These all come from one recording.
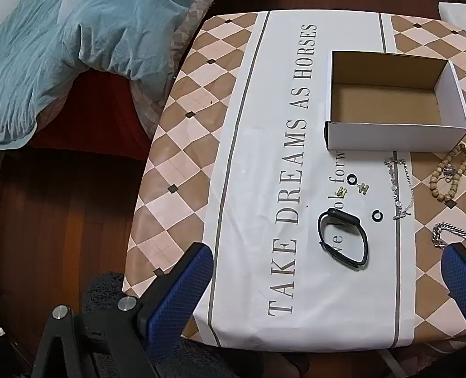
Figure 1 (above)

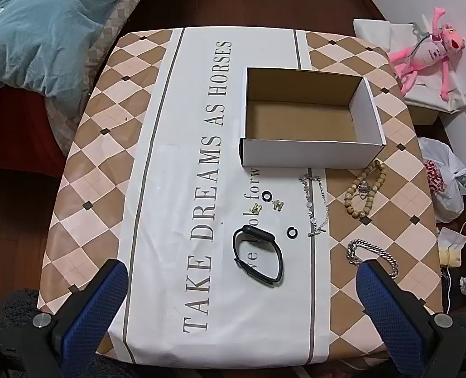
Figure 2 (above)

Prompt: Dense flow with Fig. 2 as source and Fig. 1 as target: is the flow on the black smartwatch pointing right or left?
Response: right

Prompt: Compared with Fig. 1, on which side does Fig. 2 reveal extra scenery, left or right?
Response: right

